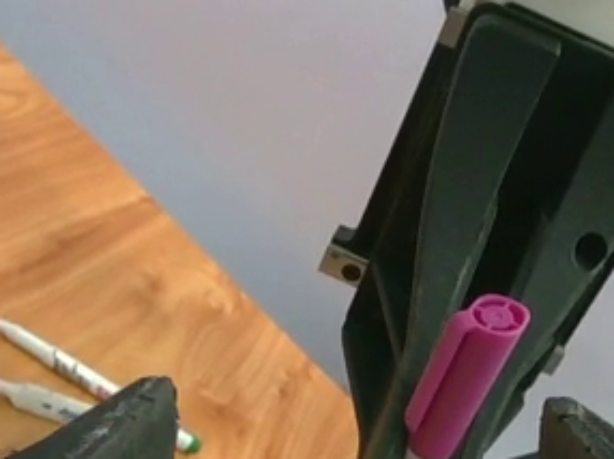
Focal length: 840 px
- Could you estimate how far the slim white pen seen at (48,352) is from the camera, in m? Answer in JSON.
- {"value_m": 0.43}
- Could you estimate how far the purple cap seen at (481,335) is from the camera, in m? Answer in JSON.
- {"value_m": 0.16}
